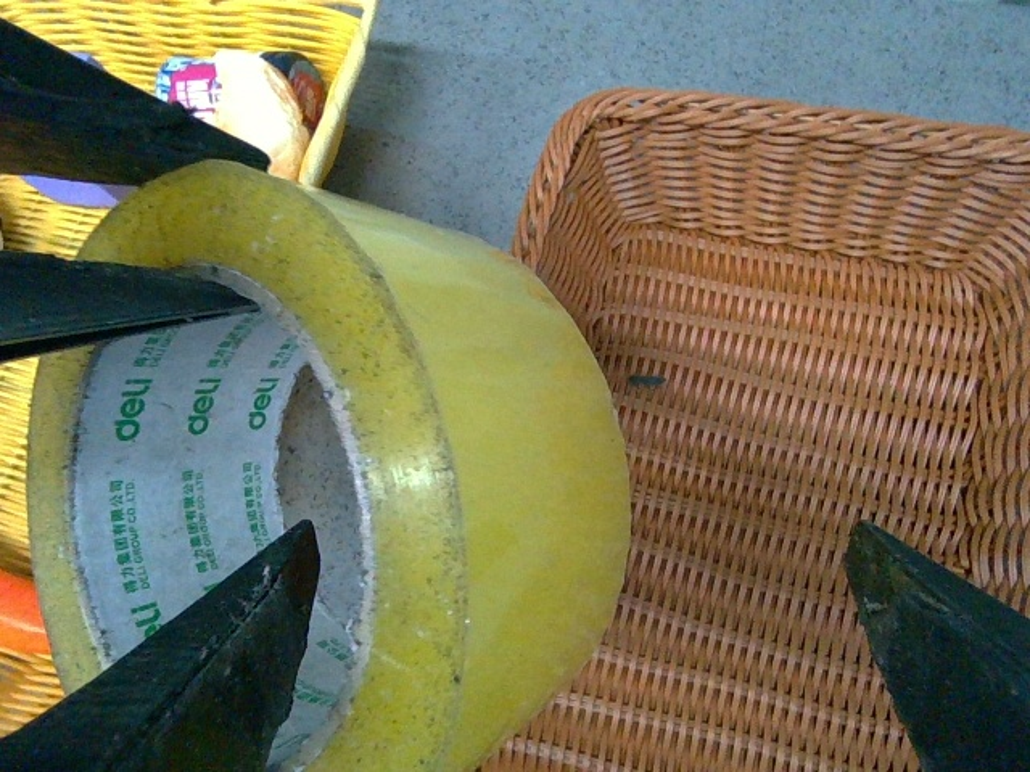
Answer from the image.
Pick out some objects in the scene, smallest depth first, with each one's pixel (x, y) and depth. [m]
1. orange plastic object: [21, 626]; 0.286 m
2. brown wicker basket: [803, 324]; 0.295 m
3. yellow plastic basket: [131, 41]; 0.382 m

